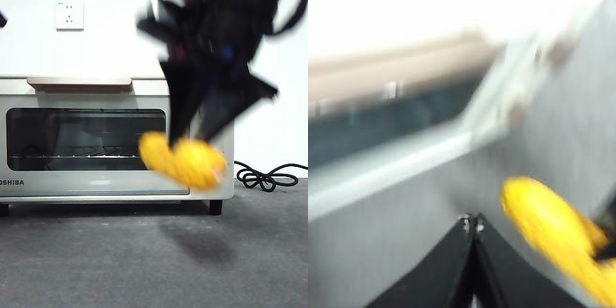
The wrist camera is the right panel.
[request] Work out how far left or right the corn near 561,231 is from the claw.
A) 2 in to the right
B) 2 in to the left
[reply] A
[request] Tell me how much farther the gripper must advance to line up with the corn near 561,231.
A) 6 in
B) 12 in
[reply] A
